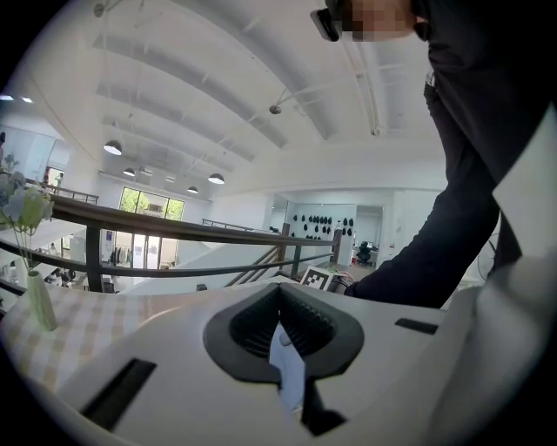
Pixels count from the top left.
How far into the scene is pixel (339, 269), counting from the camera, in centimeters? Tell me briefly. 141 centimeters.
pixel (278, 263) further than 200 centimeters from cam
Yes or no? No
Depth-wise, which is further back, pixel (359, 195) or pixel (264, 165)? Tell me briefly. Probably pixel (264, 165).
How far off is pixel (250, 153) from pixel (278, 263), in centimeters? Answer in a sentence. The distance is about 472 centimeters.
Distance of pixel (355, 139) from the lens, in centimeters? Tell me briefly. About 259 centimeters from the camera.
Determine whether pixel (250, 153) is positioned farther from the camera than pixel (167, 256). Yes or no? No
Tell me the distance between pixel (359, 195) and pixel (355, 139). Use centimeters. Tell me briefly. Just about 186 centimeters.
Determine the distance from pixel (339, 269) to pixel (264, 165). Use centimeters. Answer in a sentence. I get 414 centimeters.
